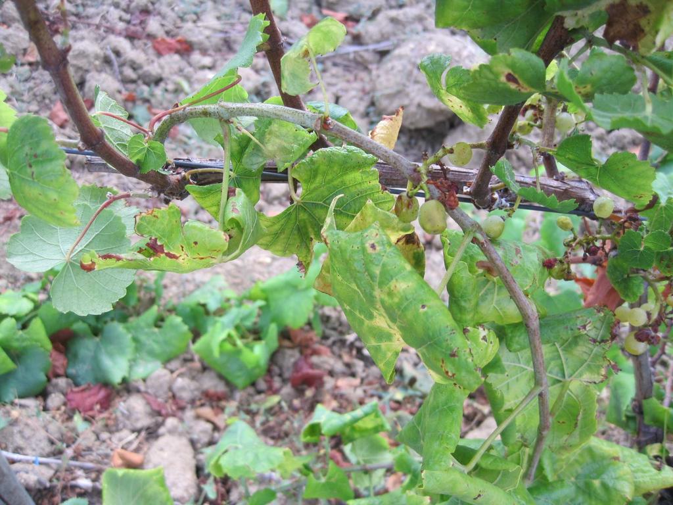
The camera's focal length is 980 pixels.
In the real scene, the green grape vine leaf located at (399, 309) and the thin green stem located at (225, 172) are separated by 11.5 centimetres, point to point.
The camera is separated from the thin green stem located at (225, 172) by 49.5 centimetres.
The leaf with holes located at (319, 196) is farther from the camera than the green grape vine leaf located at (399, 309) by 8.1 centimetres.
